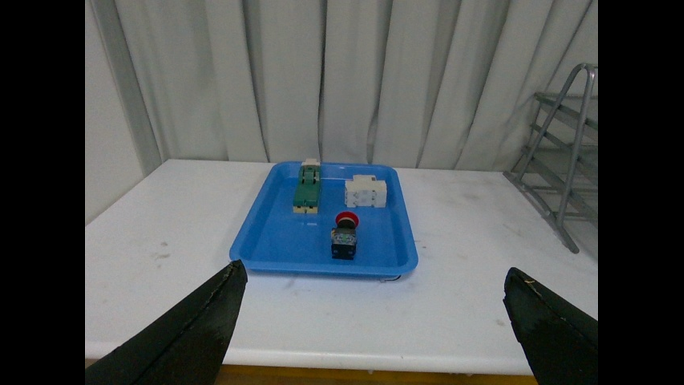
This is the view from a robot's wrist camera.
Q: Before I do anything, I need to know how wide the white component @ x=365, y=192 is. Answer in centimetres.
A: My estimate is 7.7 cm.
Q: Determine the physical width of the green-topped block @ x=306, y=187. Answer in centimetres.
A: Approximately 4.5 cm.
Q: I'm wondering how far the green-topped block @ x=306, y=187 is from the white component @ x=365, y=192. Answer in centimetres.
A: Looks like 11.1 cm.
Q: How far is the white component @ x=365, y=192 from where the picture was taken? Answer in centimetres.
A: Roughly 59.3 cm from the viewpoint.
